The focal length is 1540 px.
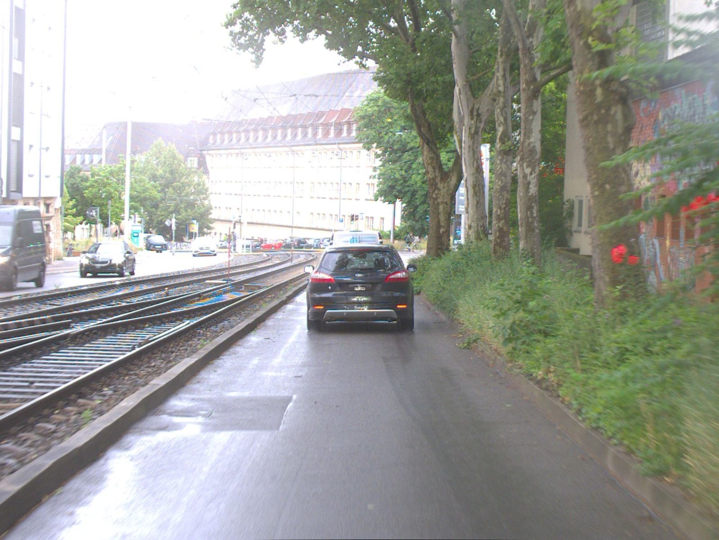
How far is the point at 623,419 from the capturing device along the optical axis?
1089cm

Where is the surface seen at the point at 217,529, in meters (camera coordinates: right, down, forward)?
(-0.71, 1.29, 7.76)

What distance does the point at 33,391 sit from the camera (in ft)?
50.6

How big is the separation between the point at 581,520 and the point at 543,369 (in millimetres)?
7756

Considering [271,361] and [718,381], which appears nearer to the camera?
[718,381]

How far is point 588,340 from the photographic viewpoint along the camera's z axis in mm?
13681

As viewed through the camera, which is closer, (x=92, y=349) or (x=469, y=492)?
(x=469, y=492)

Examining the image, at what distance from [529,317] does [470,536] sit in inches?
389

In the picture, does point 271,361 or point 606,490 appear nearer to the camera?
point 606,490

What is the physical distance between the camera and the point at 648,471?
9320 mm

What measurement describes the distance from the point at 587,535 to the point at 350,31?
168 feet

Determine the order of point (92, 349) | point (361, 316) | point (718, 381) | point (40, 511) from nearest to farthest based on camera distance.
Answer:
point (718, 381), point (40, 511), point (92, 349), point (361, 316)

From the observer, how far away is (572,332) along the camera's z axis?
622 inches

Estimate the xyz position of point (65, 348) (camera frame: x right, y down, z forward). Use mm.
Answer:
(-4015, 1067, 21108)

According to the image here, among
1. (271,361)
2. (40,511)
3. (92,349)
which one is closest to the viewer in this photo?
(40,511)

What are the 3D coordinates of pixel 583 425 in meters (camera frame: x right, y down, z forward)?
(1.75, 1.20, 12.02)

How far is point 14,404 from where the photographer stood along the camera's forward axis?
14262mm

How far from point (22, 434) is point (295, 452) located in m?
2.40

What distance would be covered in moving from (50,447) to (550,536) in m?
4.15

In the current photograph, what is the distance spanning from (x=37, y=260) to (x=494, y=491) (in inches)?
1500

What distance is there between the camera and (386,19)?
50.9 metres

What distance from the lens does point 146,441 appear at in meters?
11.0

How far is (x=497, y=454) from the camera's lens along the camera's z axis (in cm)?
1065
